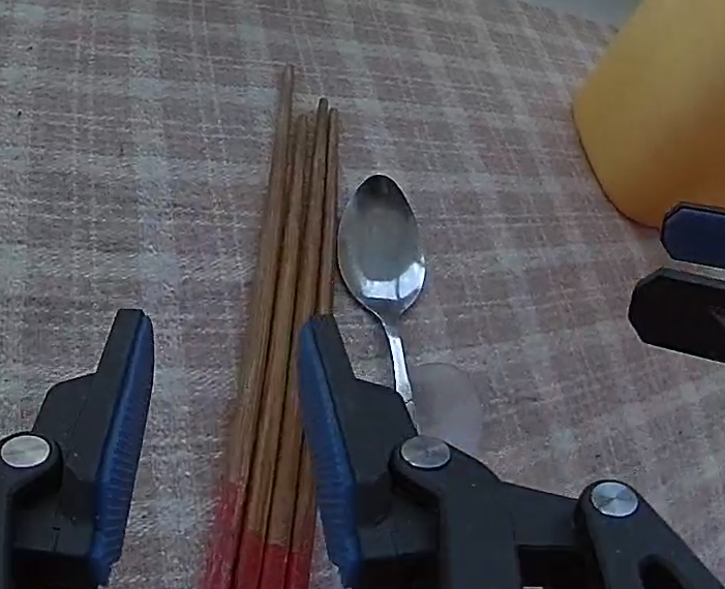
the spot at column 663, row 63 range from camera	26.9 cm
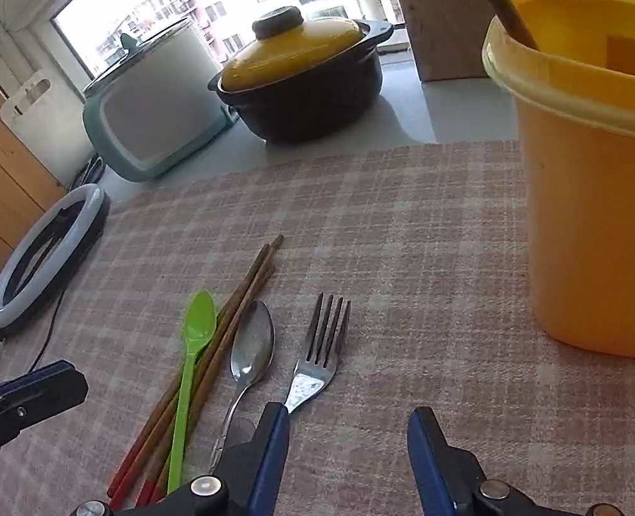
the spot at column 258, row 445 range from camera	9.1 cm
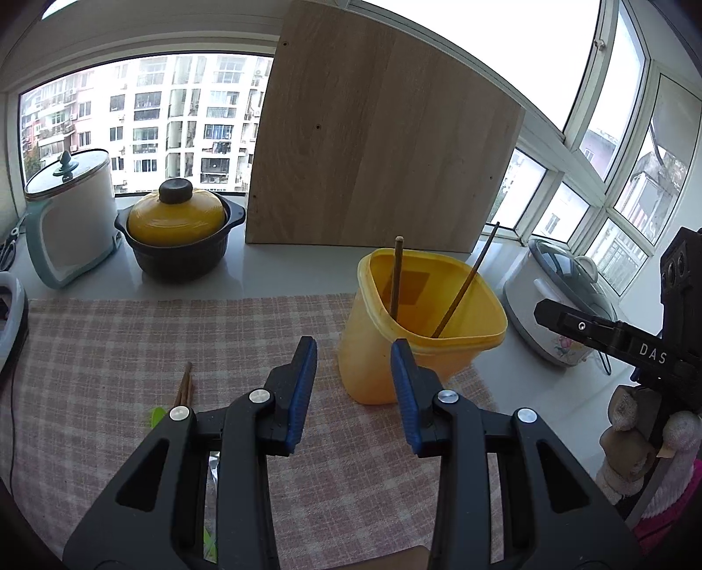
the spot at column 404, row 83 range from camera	35.2 cm
